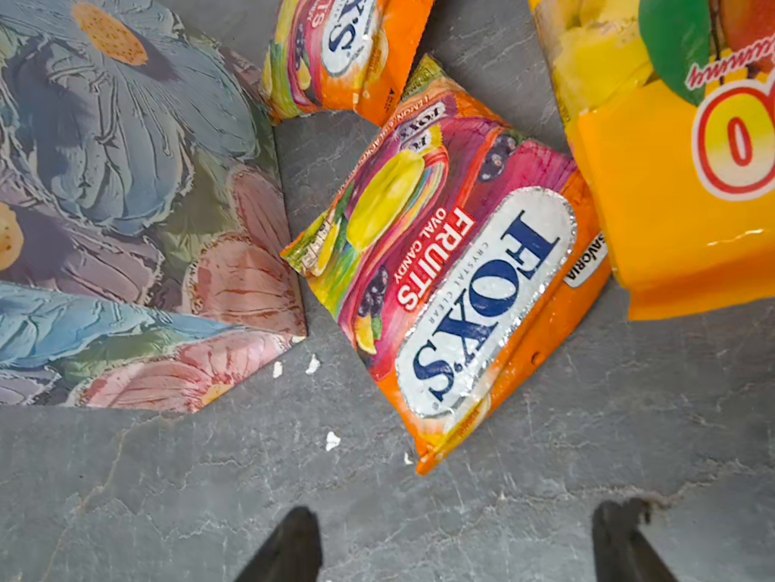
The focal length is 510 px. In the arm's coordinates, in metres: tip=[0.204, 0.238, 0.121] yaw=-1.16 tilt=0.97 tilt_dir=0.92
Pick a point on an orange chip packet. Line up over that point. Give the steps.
Orange chip packet: at (454, 252)
Going straight down, the gripper lands at: (634, 494)
Offset right in the image ≈ -0.049 m
Offset up in the image ≈ 0.082 m
Image right, in the arm's axes = (cos(yaw), sin(yaw)) = (cos(-1.16), sin(-1.16)) = (0.399, -0.917)
Image up, in the arm's axes = (-sin(yaw), cos(yaw)) = (0.917, 0.399)
Move = offset right × image right + offset up × image up = -0.049 × (0.399, -0.917) + 0.082 × (0.917, 0.399) = (0.056, 0.078) m
New position = tip + move = (0.204, 0.238) + (0.056, 0.078) = (0.260, 0.316) m
Distance to move = √(0.056² + 0.078²) = 0.096 m
Already lined up (within 0.02 m)? 0.096 ≥ 0.02, so no
